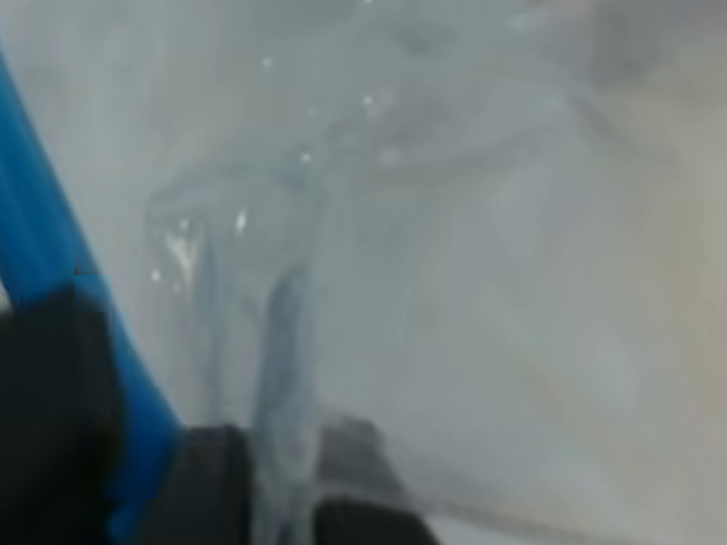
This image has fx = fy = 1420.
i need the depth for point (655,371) 11.8 in
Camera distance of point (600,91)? 12.4 in
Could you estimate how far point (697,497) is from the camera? 11.6 in
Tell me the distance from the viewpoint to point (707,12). 12.0 in
